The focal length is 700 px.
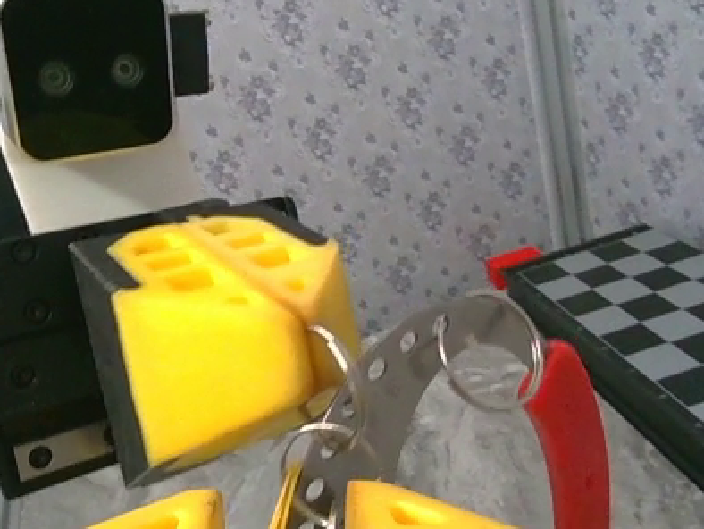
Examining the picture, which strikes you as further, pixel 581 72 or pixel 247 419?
pixel 581 72

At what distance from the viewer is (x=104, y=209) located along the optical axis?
18.4cm

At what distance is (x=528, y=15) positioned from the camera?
32.91 inches

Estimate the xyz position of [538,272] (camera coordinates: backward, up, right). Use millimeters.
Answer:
(-778, -8, 199)

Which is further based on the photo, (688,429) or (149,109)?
(688,429)

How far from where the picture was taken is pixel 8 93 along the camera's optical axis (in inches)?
6.32

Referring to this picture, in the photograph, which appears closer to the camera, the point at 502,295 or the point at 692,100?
the point at 692,100

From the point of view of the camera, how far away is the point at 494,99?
2.822 ft

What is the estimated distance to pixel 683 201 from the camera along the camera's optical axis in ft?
2.54

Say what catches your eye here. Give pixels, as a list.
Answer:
- red sleeve (574,442)
- small wire ring (329,354)
- keyring (392,370)

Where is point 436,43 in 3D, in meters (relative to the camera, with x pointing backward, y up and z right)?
(-0.812, 0.254, 0.096)

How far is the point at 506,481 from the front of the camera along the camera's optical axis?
559 millimetres

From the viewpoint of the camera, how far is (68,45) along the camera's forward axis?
0.16 metres

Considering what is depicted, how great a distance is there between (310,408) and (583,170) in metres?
0.85

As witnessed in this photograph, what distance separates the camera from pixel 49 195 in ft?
0.57

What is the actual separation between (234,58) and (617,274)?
0.45m

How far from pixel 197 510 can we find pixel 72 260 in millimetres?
108

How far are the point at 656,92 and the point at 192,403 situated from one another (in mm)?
745
